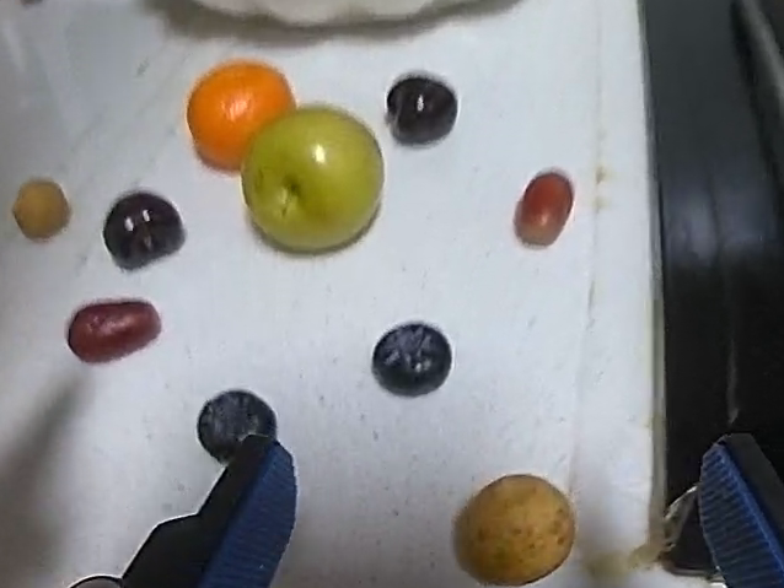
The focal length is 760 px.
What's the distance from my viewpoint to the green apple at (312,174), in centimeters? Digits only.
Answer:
23.5
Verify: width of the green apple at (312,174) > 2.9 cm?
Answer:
Yes.
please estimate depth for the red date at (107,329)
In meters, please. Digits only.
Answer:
0.220
